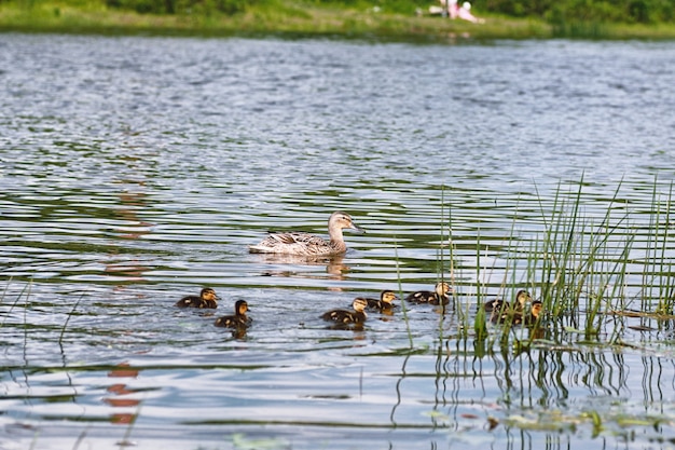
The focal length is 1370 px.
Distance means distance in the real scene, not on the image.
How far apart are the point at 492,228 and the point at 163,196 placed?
17.1ft

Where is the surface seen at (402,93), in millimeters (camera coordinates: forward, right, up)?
(41438, 1967, 3967)

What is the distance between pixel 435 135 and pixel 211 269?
16.5 m

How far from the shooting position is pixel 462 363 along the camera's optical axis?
10.6 m

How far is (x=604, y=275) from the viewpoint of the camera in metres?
14.3

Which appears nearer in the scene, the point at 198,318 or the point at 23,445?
the point at 23,445

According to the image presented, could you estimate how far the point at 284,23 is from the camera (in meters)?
78.3

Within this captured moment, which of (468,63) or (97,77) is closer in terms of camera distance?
(97,77)

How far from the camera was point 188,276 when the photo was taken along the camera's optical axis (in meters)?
14.0

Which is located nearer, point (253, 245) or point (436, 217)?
point (253, 245)

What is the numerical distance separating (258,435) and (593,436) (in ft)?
7.06

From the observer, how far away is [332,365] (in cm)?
1039

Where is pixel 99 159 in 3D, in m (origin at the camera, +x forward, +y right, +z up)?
(24.62, -4.26, 1.18)

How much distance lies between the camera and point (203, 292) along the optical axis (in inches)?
469

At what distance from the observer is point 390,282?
14.2 metres

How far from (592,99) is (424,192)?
20.8 metres

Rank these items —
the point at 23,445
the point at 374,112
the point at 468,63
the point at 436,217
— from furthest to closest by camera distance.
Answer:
the point at 468,63
the point at 374,112
the point at 436,217
the point at 23,445

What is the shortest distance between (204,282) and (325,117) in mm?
20596

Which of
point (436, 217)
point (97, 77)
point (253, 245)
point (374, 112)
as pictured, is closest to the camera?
point (253, 245)

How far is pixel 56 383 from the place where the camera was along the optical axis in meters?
9.59

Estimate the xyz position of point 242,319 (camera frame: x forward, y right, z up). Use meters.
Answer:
(11.30, -0.78, -0.78)

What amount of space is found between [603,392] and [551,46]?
198 ft

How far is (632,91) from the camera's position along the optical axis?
43.8m
